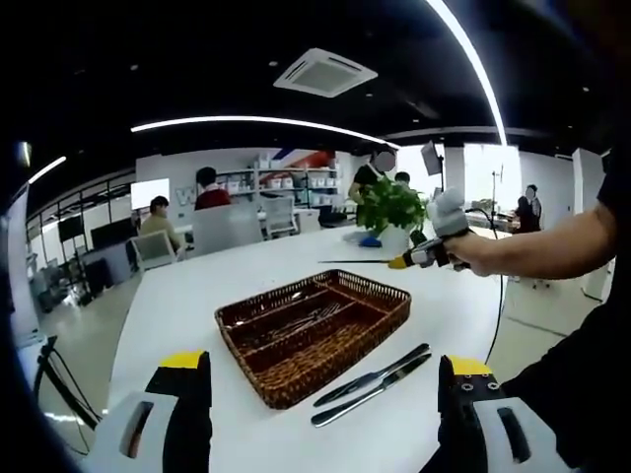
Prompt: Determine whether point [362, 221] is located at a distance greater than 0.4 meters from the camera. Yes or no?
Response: yes

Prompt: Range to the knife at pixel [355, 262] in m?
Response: It's roughly 0.793 meters from the lens.

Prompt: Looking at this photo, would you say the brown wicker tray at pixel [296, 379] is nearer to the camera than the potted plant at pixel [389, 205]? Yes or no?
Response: yes

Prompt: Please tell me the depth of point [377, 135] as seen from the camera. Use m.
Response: Roughly 4.673 meters.

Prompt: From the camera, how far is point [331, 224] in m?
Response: Point [331, 224] sits about 2.281 meters away.

